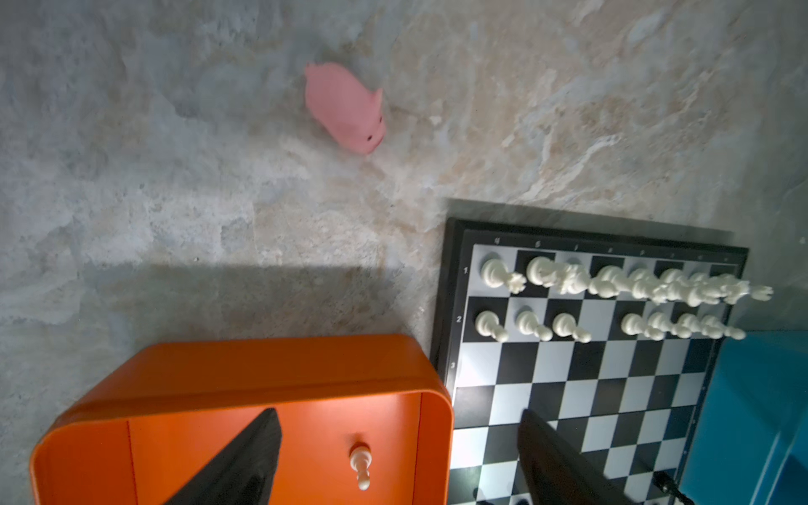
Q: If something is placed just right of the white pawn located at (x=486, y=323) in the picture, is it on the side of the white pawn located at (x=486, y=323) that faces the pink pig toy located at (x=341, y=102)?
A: No.
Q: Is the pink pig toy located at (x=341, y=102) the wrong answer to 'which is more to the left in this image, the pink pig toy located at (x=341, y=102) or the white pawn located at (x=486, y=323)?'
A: No.
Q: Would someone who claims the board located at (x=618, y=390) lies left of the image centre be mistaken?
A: Yes.
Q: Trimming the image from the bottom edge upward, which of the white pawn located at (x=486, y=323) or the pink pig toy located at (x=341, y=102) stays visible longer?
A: The pink pig toy.
